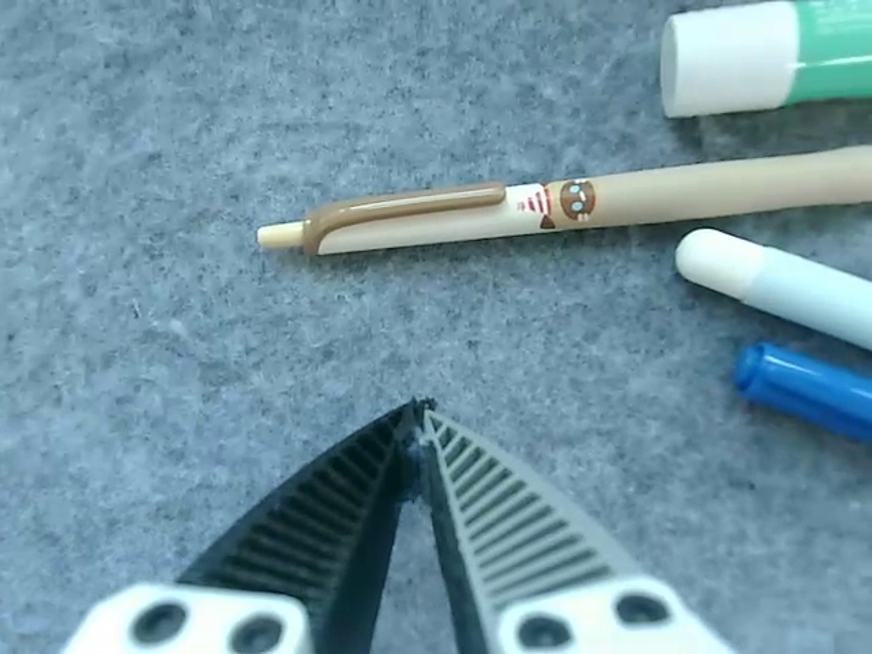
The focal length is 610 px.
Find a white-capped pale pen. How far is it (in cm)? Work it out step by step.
Location: (777, 289)
Edges: (769, 312), (790, 253)
Apparent span = √((790 − 769)² + (312 − 253)²) = 63 px
True span ≈ 1.3 cm
Depth = focal length × true span / apparent span = 610 × 1.3 / 63 = 12.6 cm
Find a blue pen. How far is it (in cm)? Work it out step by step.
Location: (804, 391)
Edges: (798, 416), (818, 361)
Apparent span = √((818 − 798)² + (416 − 361)²) = 59 px
True span ≈ 1.2 cm
Depth = focal length × true span / apparent span = 610 × 1.2 / 59 = 12.4 cm
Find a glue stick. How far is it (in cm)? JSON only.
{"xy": [763, 55], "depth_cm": 12.3}
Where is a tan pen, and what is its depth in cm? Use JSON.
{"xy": [572, 202], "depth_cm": 13.4}
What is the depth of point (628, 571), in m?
0.083
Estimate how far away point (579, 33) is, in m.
0.148
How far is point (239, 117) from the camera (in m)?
0.161
